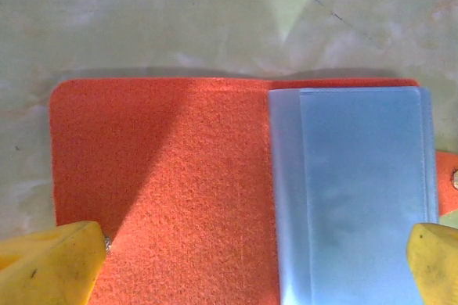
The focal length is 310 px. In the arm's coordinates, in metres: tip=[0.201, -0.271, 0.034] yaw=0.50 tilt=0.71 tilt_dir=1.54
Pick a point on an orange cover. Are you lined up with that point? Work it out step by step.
Orange cover: pixel (156, 186)
Going straight down, the gripper lands at: (235, 209)
Error right in the picture ≈ -0.027 m
Error up in the picture ≈ 0.009 m
Picture right, in the arm's axes = (cos(yaw), sin(yaw)) = (cos(0.50), sin(0.50)) = (0.878, 0.479)
Picture up, in the arm's axes = (-sin(yaw), cos(yaw)) = (-0.479, 0.878)
Move = error right · picture right + error up · picture up = -0.027 · (0.878, 0.479) + 0.009 · (-0.479, 0.878) = (-0.028, -0.005) m
Goal = tip + move = (0.201, -0.271) + (-0.028, -0.005) = (0.173, -0.276) m
Length of the move = √((-0.028)² + (-0.005)²) = 0.028 m
Lined up (within 0.02 m)? 0.028 ≥ 0.02, so no
